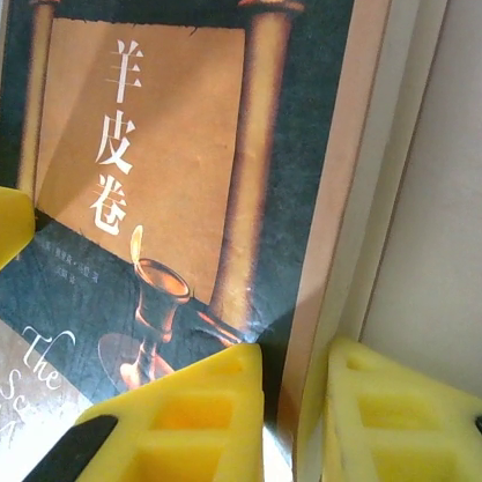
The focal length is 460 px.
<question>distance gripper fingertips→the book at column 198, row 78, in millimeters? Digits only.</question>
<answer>66</answer>
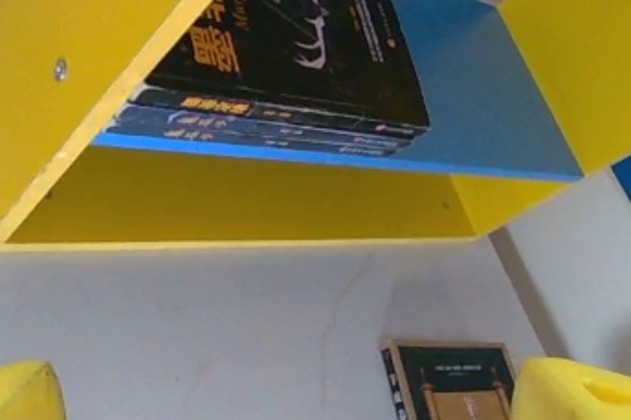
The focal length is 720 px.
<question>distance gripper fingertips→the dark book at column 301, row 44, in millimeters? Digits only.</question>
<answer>325</answer>
